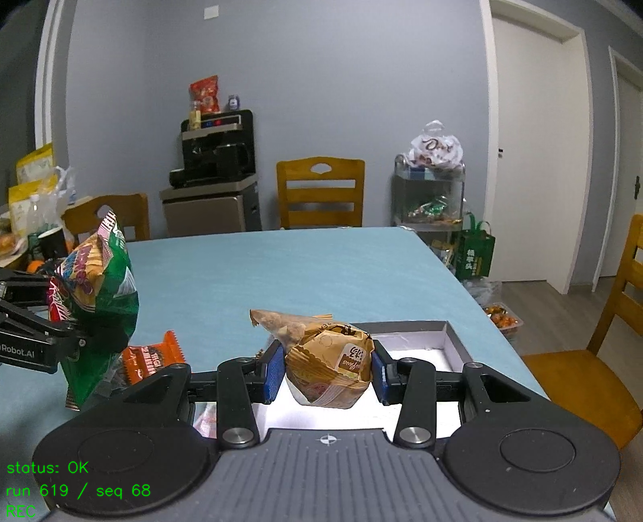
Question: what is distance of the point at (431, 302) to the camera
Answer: About 42.0 cm.

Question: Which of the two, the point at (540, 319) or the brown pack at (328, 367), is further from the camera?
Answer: The point at (540, 319).

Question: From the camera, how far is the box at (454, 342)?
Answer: About 28.8 cm.

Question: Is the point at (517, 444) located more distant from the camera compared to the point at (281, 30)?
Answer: No.

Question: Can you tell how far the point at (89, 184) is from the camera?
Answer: About 107.7 cm.

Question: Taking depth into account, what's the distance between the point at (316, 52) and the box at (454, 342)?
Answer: About 159.7 cm.

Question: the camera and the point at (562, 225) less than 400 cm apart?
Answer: Yes.

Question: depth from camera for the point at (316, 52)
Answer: About 125.8 cm.

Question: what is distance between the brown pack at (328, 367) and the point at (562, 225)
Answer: About 245.8 cm.

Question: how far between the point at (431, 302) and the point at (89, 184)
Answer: About 156.6 cm.

